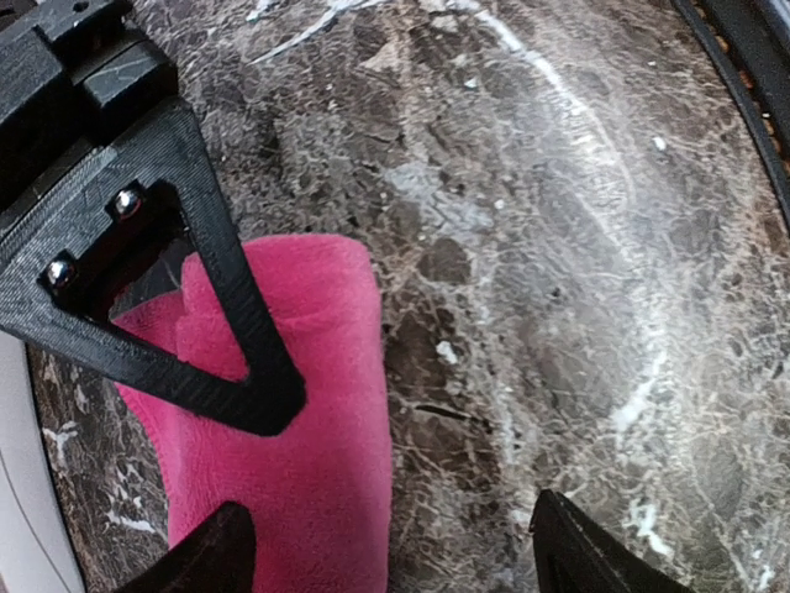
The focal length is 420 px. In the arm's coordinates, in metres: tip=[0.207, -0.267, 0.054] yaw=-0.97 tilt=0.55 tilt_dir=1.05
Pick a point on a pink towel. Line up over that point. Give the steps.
Pink towel: pixel (314, 484)
Where the gripper would land: (428, 466)
Offset right in the picture ≈ -0.022 m
Offset up in the picture ≈ 0.007 m (as if seen from straight overhead; perspective puts the point's pixel below the landing spot)
Picture right, in the arm's axes = (cos(yaw), sin(yaw)) = (cos(-0.97), sin(-0.97)) = (0.565, -0.825)
Picture up, in the arm's axes = (-sin(yaw), cos(yaw)) = (0.825, 0.565)
Move = offset right * picture right + offset up * picture up = -0.022 * (0.565, -0.825) + 0.007 * (0.825, 0.565) = (-0.007, 0.022) m
Goal = tip + move = (0.207, -0.267) + (-0.007, 0.022) = (0.200, -0.245) m
Distance to move = sqrt((-0.007)^2 + 0.022^2) = 0.023 m
Already lined up (within 0.02 m)? 0.023 >= 0.02, so no
